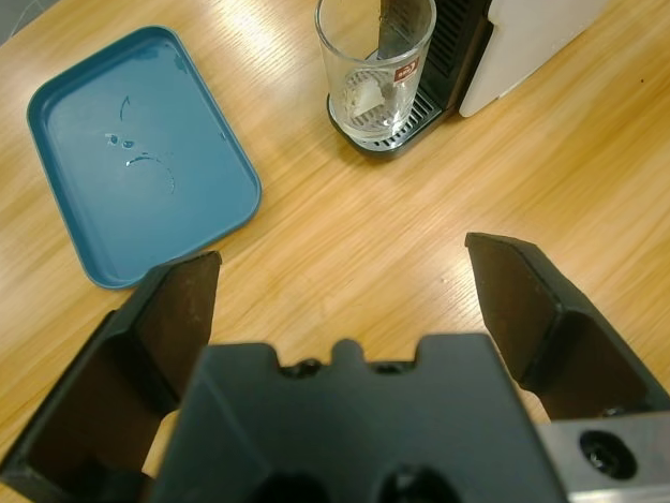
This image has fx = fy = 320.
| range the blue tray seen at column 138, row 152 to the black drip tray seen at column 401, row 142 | 24.5 cm |
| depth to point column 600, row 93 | 29.4 cm |
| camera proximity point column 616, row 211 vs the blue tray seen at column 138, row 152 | Point column 616, row 211 |
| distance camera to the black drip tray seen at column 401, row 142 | 27.1 cm |
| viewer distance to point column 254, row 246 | 28.4 cm |
